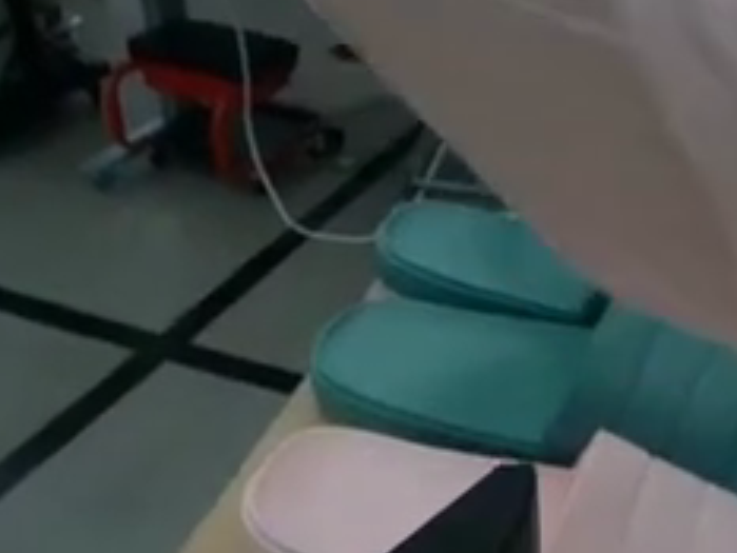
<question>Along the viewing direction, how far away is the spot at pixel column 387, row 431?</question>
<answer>That's 0.466 m.</answer>
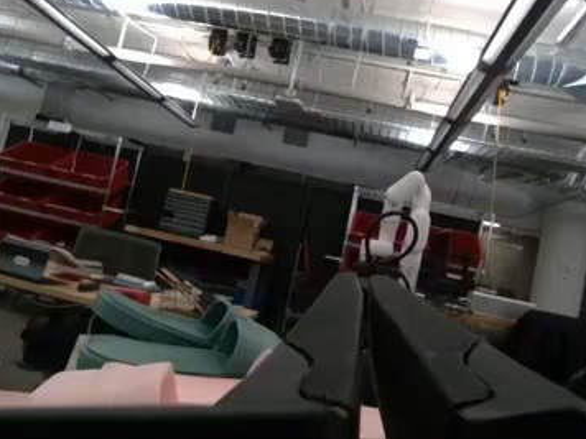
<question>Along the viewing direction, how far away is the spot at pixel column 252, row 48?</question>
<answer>That's 4.612 m.</answer>
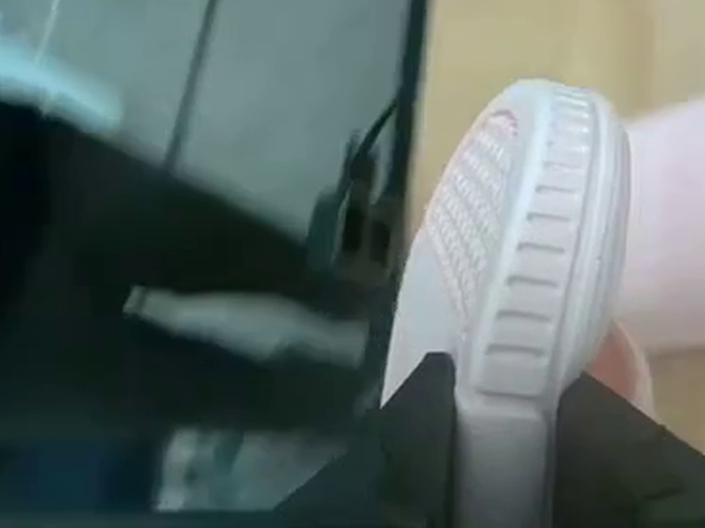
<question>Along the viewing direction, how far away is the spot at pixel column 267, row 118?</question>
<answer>That's 2.097 m.</answer>
